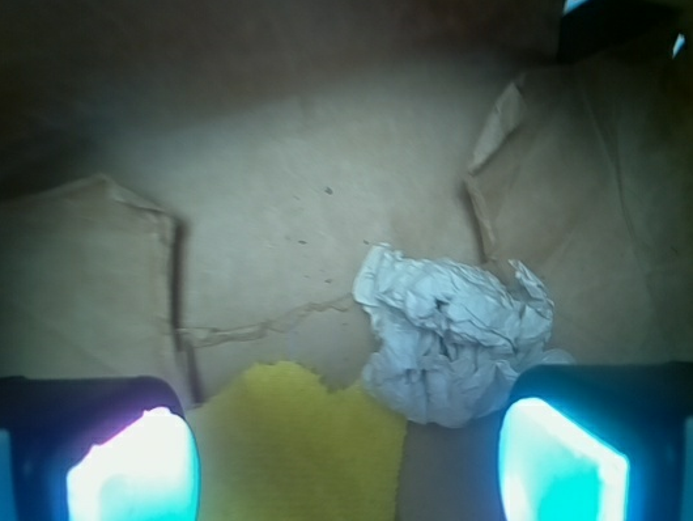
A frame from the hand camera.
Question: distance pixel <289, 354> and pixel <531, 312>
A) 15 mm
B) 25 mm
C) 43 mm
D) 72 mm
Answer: D)

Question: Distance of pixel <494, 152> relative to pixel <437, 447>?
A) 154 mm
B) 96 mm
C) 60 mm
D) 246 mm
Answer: B)

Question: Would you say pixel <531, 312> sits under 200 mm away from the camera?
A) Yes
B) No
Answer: A)

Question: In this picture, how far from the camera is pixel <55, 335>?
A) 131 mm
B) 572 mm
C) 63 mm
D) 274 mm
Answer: A)

